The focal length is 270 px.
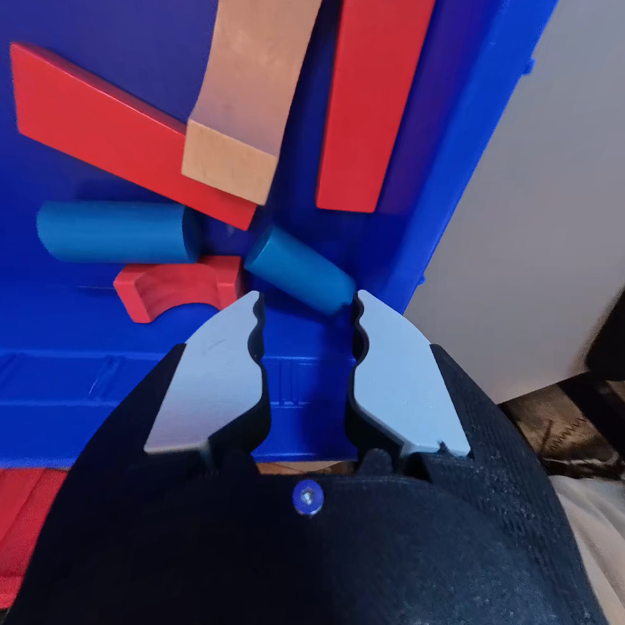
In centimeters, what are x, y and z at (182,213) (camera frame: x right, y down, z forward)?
(-6.0, -4.6, 12.4)

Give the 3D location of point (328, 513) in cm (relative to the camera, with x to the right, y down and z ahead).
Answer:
(0.3, 3.5, 4.8)

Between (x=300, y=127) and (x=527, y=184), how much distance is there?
4.96 inches

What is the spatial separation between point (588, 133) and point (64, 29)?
227mm

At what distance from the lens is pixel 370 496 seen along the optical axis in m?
0.050

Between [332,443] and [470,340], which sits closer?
[332,443]

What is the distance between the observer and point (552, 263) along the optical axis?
0.607 feet

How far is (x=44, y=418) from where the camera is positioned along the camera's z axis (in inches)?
4.76

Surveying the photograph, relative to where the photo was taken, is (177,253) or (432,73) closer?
(432,73)

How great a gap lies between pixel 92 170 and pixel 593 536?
17.25 inches

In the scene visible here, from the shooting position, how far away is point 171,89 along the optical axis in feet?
0.358

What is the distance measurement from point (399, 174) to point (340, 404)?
112 millimetres

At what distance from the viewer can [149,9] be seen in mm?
94

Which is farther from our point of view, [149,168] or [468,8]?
[149,168]

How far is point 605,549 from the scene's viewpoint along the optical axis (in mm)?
222

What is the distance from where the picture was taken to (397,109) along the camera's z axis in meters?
0.107

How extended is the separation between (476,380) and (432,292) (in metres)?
0.148

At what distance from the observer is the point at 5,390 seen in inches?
4.98

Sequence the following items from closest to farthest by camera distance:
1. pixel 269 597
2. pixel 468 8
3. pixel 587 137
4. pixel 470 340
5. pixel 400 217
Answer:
1. pixel 269 597
2. pixel 468 8
3. pixel 400 217
4. pixel 587 137
5. pixel 470 340

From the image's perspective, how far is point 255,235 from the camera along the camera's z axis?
0.506ft

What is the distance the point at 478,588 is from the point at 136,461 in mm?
66

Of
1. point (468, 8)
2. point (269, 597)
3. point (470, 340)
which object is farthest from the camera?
point (470, 340)

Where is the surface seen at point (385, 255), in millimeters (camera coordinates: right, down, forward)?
(34, -27, 127)
